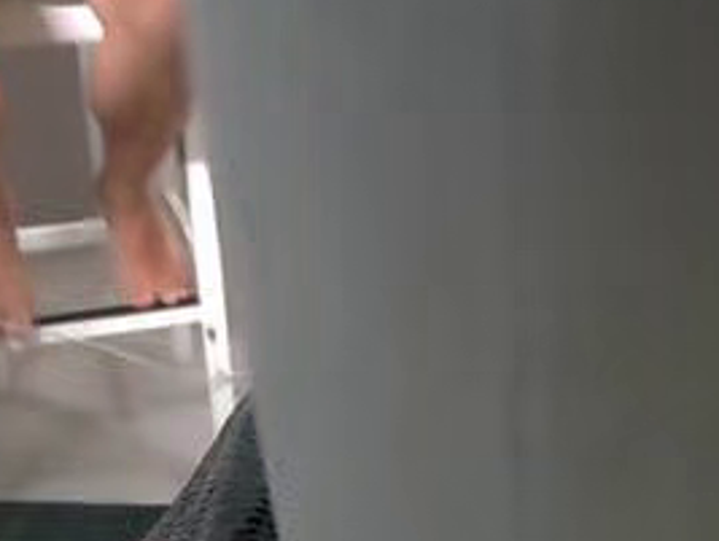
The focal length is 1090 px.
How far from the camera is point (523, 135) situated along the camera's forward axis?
0.147ft

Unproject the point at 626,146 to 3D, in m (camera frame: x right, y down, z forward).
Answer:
(0.011, -0.005, 0.044)

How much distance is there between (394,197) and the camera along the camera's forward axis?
4.9 cm

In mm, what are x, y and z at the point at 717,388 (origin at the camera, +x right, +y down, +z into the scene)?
(16, 5, 48)

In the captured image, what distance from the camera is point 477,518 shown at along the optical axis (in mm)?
55

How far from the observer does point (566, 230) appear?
0.046 m

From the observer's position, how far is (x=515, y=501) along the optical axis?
0.054m

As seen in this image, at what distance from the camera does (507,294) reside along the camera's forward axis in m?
0.048

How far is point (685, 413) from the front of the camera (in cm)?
4.9

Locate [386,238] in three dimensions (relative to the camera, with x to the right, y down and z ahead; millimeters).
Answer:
(1, -1, 50)

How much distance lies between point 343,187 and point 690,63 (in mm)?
17

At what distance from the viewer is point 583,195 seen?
4.5 centimetres

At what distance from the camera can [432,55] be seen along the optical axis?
0.045m
